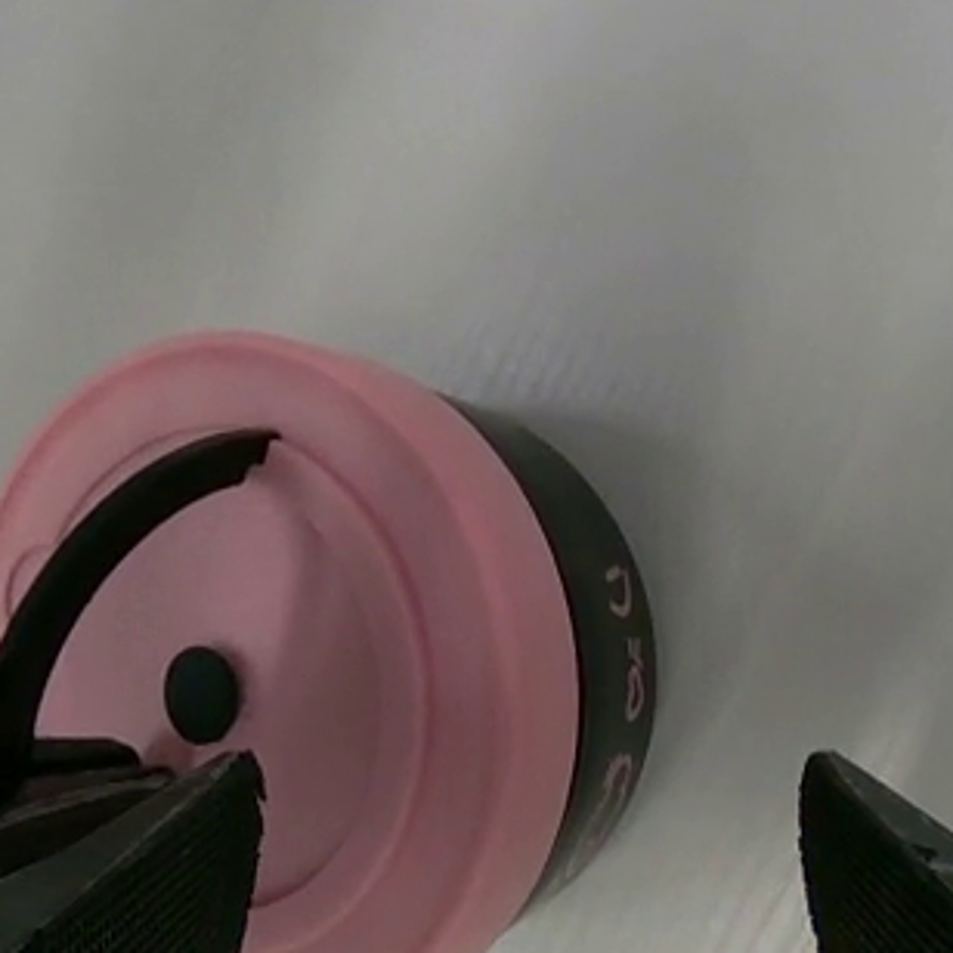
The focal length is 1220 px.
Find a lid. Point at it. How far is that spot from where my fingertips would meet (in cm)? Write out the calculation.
Where the fingertips would meet: pixel (522, 772), depth ≈ 14.9 cm
Lid: pixel (344, 620), depth ≈ 19.1 cm
Ahead = object depth - fingertip depth = 19.1 - 14.9 = 4.2 cm
Right of the fingertips ≈ -2.9 cm
Down from the fingertips ≈ -1.8 cm
Straight-line distance = √(ahead² + right² + down²) = √(4.2² + (-2.9)² + (-1.8)²) = 5.4 cm
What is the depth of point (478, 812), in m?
0.181
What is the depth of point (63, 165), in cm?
30.9
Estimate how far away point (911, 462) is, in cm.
22.7
